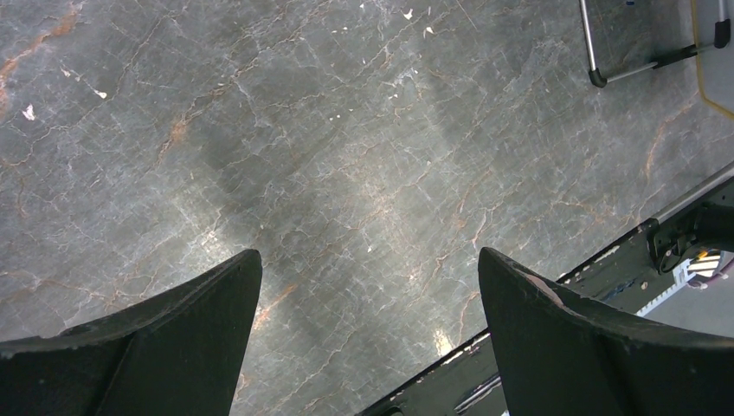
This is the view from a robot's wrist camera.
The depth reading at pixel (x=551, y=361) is 86 millimetres.
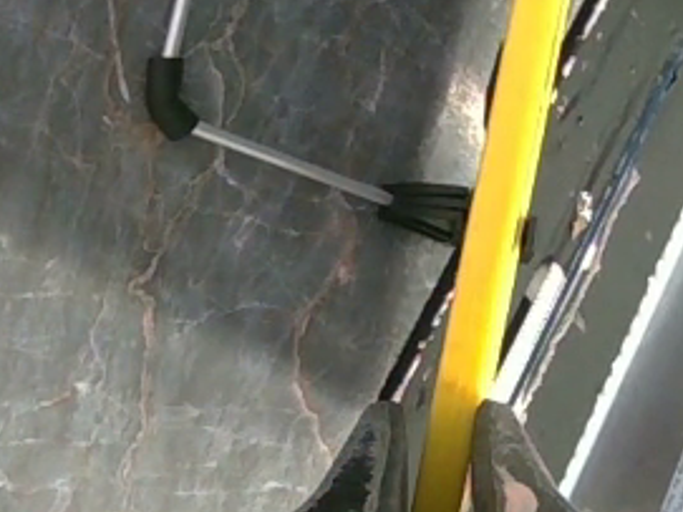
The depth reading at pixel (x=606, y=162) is 490 millimetres.
